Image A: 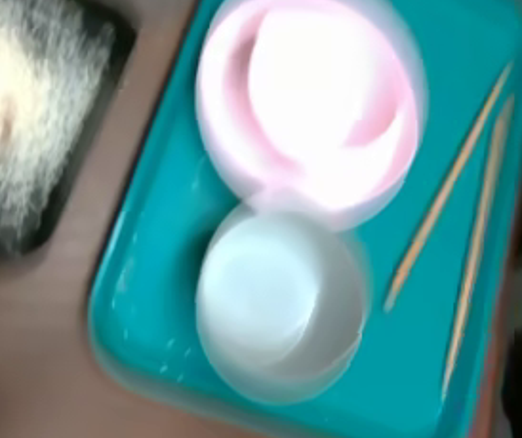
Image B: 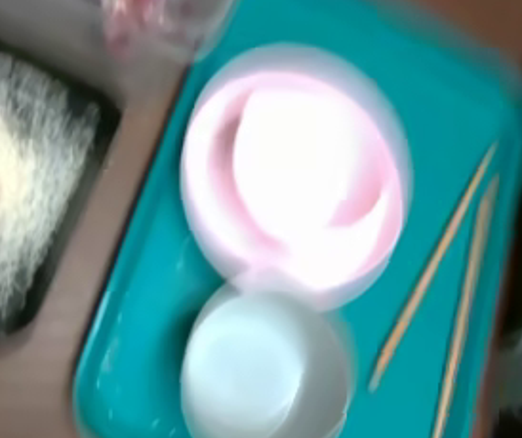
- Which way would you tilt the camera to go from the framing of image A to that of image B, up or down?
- Up.
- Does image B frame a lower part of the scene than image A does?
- No.
